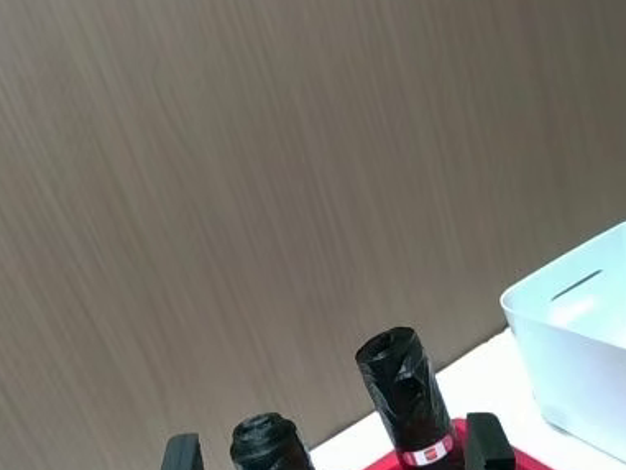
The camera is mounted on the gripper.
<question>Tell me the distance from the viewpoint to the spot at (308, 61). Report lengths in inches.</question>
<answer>~22 in</answer>
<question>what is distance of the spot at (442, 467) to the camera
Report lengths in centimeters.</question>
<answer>~41 cm</answer>
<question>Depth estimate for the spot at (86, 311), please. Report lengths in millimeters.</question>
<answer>~509 mm</answer>
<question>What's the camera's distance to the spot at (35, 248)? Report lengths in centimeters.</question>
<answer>~49 cm</answer>
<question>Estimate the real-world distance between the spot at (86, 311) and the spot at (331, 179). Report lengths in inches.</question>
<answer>~9 in</answer>
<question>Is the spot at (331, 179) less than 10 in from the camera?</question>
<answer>no</answer>
